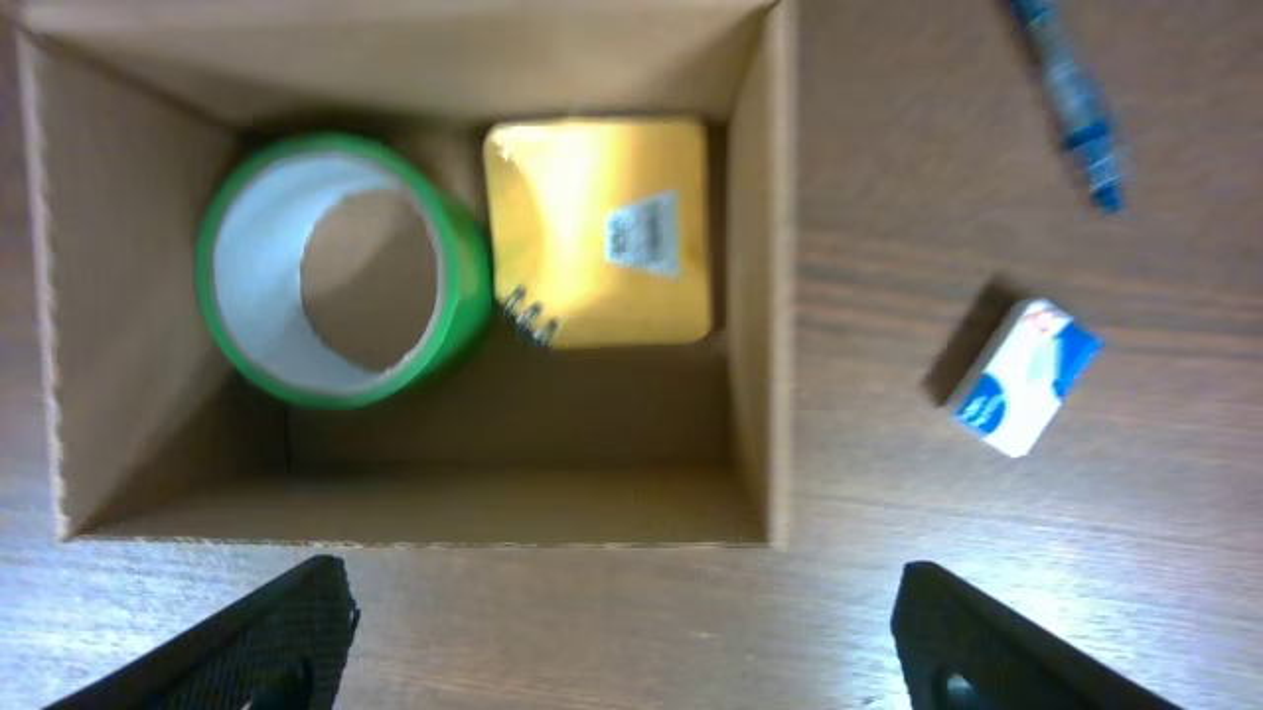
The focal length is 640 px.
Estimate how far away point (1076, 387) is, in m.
0.247
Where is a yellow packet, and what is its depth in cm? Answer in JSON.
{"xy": [594, 178], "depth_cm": 22.9}
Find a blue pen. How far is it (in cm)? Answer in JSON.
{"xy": [1072, 89], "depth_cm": 23.8}
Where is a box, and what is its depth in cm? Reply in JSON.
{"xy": [602, 446], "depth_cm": 26.1}
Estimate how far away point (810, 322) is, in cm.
25.2
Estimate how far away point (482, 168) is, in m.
0.256
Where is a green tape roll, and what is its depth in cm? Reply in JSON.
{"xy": [318, 168], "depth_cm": 22.2}
